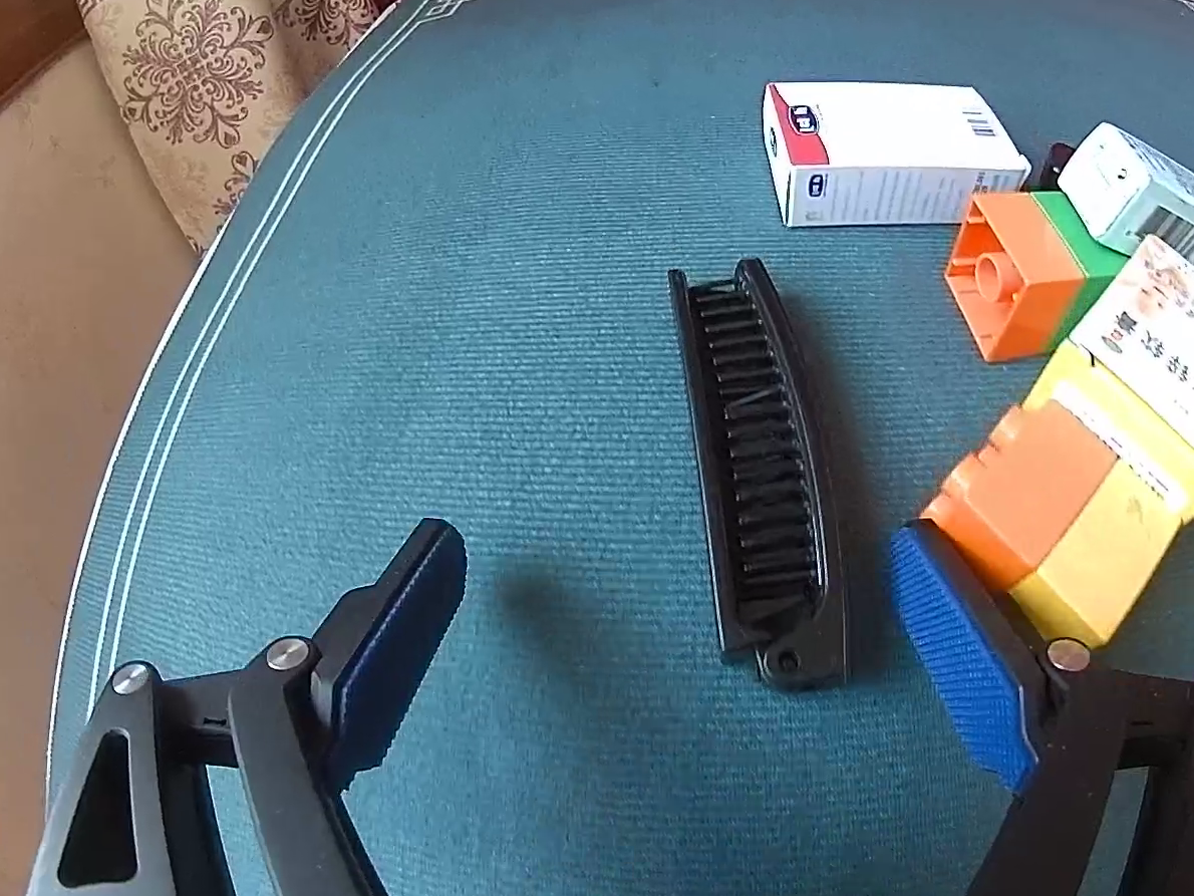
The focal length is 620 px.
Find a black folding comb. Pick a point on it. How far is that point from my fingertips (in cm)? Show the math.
Where the fingertips would meet: at (669, 521), depth ≈ 13.1 cm
Black folding comb: at (764, 474), depth ≈ 11.6 cm
Ahead = object depth - fingertip depth = 11.6 - 13.1 = -1.5 cm
Right of the fingertips ≈ 1.8 cm
Down from the fingertips ≈ -1.3 cm
Total distance = sqrt(ahead^2 + right^2 + down^2) = sqrt((-1.5)^2 + 1.8^2 + (-1.3)^2) = 2.7 cm
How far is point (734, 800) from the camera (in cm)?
9.1
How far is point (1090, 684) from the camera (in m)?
0.059
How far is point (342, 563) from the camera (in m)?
0.126
